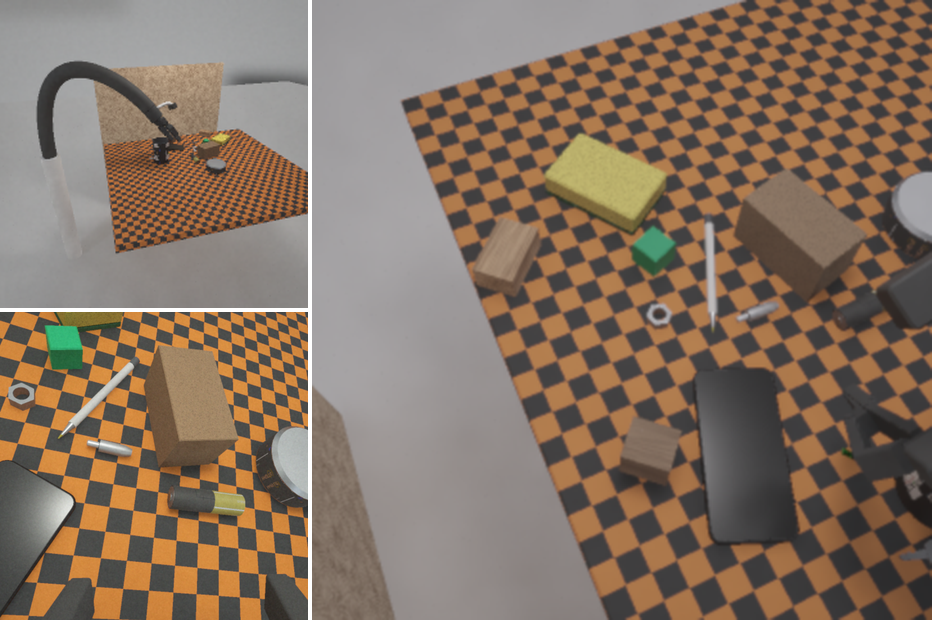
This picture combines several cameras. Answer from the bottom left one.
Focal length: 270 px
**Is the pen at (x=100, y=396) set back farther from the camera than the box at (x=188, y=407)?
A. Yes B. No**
A. Yes

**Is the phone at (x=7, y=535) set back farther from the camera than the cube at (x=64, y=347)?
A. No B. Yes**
A. No

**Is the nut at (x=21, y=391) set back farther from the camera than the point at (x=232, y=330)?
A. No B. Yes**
A. No

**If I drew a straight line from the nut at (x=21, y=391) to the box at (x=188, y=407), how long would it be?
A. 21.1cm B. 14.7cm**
B. 14.7cm

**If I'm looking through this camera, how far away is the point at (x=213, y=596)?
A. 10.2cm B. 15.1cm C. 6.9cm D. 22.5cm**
D. 22.5cm

